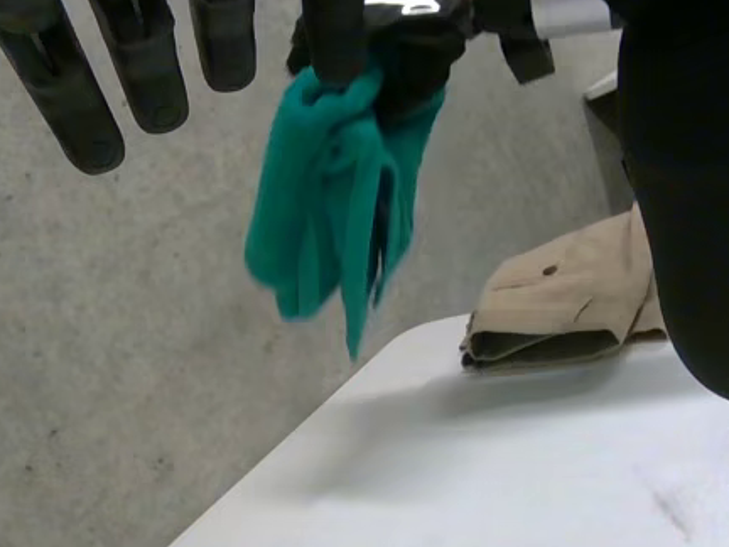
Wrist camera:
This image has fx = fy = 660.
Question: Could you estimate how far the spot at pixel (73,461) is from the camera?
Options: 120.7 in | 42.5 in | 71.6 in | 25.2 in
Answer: 25.2 in

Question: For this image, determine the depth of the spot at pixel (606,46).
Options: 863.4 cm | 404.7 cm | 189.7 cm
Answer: 189.7 cm

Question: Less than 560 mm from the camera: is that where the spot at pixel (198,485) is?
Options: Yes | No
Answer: No

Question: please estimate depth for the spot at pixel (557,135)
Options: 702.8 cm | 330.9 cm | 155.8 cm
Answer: 155.8 cm

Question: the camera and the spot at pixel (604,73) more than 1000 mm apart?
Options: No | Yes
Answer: Yes

